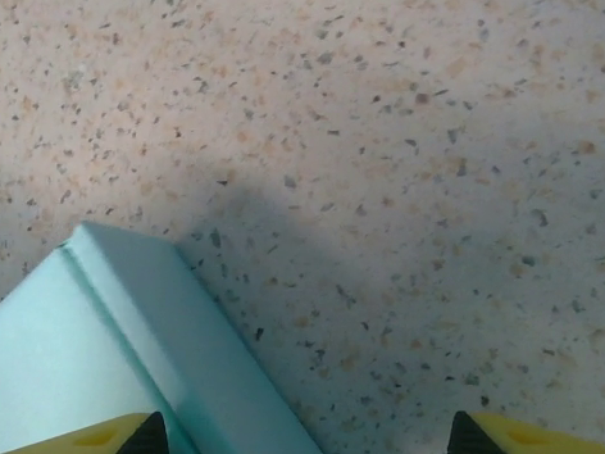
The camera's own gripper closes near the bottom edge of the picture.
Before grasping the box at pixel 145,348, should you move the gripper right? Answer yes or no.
No.
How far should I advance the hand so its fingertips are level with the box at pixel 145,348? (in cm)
1.4cm.
